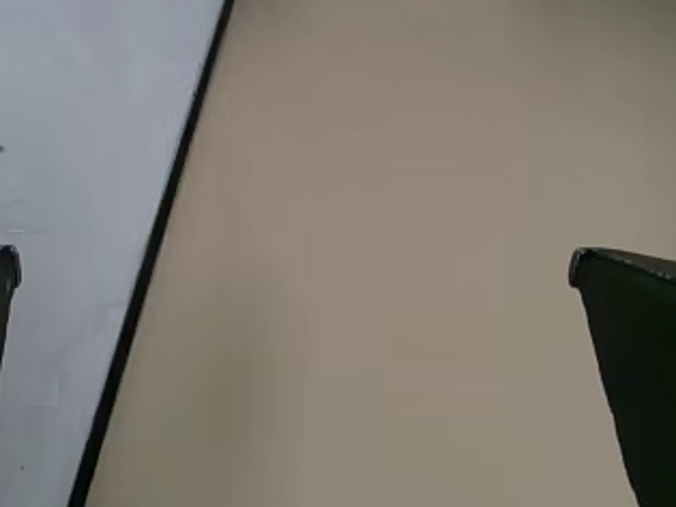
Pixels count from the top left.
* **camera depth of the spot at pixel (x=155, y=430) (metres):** 0.198
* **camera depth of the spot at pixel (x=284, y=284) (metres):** 0.222
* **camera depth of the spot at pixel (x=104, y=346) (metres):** 0.206
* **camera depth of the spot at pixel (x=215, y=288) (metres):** 0.218
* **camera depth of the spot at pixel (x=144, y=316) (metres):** 0.213
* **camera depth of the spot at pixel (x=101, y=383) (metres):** 0.203
